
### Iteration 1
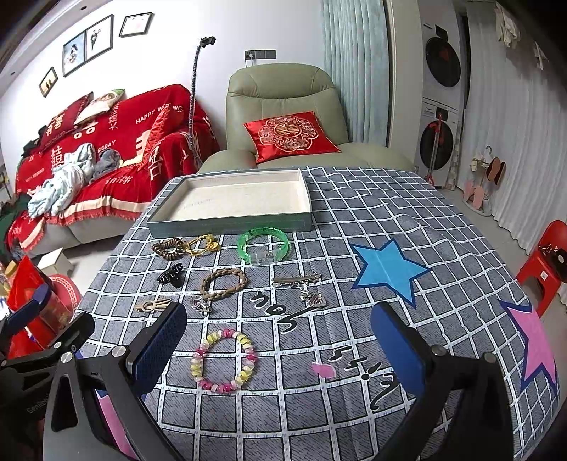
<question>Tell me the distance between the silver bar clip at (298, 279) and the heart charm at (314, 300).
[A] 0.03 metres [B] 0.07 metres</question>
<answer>A</answer>
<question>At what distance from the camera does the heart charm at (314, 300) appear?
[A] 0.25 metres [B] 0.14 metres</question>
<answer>A</answer>

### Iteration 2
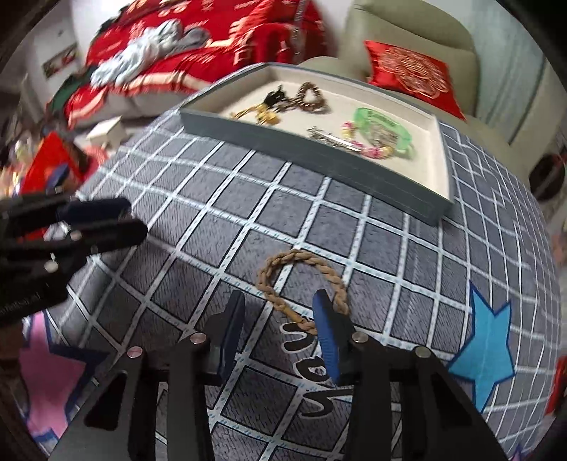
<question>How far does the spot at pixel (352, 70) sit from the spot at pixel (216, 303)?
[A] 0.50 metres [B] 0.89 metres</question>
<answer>B</answer>

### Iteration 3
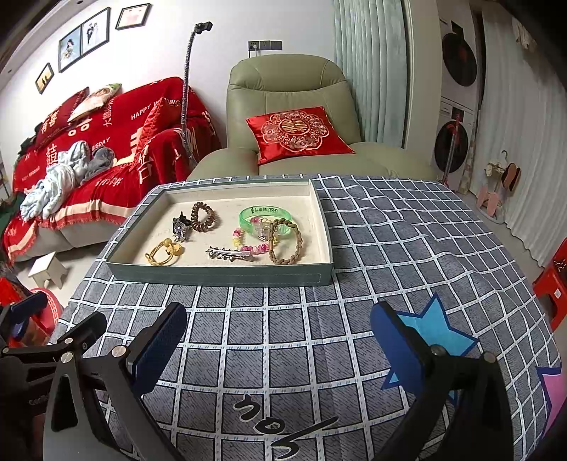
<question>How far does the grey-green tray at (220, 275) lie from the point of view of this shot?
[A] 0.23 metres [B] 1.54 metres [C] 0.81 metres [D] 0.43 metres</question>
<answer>A</answer>
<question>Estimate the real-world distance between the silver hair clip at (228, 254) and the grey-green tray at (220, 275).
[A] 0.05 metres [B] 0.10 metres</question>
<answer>A</answer>
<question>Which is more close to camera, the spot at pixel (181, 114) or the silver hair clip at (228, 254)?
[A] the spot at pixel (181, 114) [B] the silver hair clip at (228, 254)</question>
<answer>B</answer>
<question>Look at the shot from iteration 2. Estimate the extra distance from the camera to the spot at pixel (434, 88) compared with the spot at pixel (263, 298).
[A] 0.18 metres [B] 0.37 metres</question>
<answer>B</answer>
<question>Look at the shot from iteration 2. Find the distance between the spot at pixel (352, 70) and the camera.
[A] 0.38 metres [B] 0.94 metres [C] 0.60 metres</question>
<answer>C</answer>
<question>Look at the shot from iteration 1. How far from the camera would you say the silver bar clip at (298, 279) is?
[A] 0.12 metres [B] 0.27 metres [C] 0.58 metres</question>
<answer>B</answer>
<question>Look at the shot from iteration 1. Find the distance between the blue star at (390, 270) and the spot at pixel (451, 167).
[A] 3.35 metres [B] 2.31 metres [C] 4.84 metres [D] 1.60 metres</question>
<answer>B</answer>
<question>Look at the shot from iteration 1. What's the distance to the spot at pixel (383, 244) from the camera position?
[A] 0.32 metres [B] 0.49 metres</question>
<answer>A</answer>
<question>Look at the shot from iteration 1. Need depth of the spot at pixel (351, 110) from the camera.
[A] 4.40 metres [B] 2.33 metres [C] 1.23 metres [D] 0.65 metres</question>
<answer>C</answer>
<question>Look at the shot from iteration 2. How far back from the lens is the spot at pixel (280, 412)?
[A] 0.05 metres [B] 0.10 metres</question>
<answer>B</answer>
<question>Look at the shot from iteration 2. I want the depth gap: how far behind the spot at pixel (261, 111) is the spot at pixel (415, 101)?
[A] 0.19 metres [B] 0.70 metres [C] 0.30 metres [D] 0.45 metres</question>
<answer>C</answer>
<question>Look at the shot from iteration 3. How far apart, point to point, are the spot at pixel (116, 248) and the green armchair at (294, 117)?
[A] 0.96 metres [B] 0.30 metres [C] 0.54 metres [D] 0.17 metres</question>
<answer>A</answer>
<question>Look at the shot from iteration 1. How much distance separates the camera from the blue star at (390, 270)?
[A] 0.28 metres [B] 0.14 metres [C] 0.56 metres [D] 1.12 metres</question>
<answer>A</answer>
